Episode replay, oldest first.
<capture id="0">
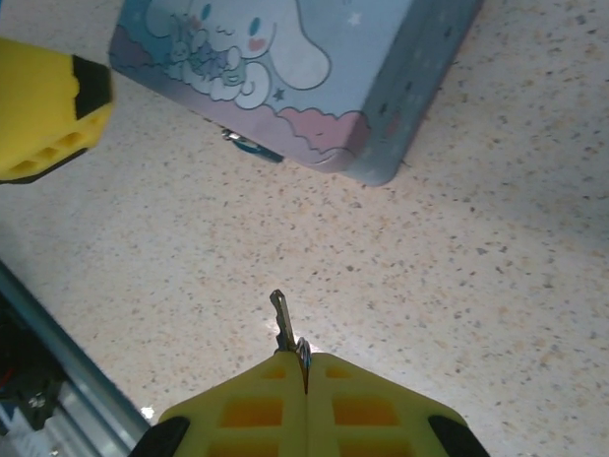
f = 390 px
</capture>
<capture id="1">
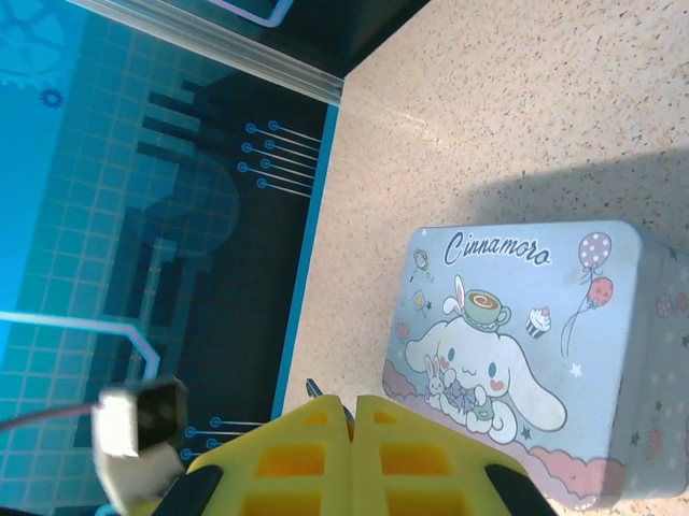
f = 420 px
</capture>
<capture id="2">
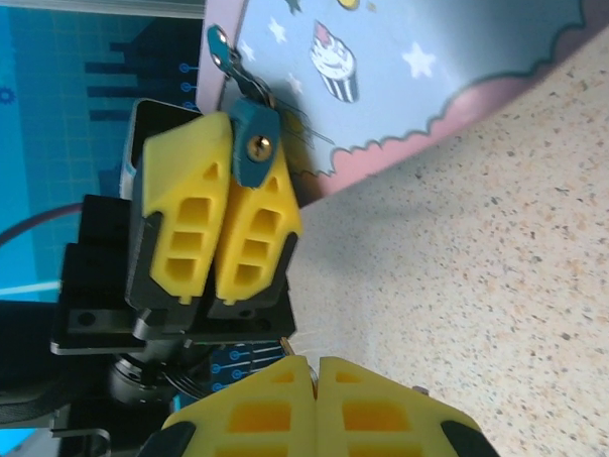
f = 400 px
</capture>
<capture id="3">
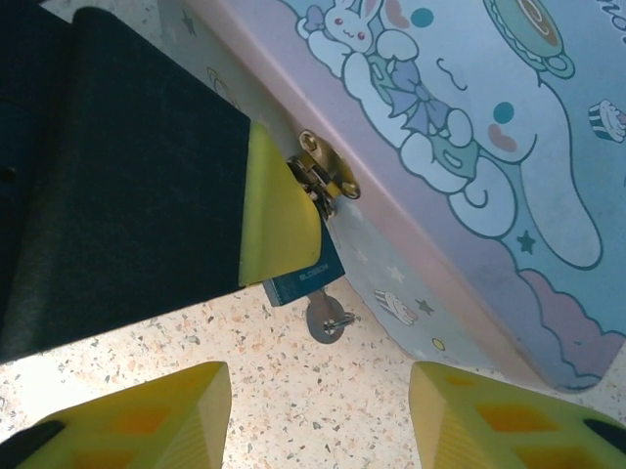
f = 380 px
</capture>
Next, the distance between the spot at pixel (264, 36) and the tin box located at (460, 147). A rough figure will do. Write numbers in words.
Six centimetres
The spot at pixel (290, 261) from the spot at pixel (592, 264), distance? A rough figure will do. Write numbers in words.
Eight centimetres
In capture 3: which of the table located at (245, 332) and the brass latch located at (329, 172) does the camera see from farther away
The table
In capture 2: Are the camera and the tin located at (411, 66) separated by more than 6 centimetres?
Yep
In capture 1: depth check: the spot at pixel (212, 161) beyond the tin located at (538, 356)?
Yep
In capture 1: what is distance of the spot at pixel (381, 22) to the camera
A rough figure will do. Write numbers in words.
Sixty-two centimetres
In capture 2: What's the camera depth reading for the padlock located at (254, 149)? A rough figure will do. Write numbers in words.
Twelve centimetres
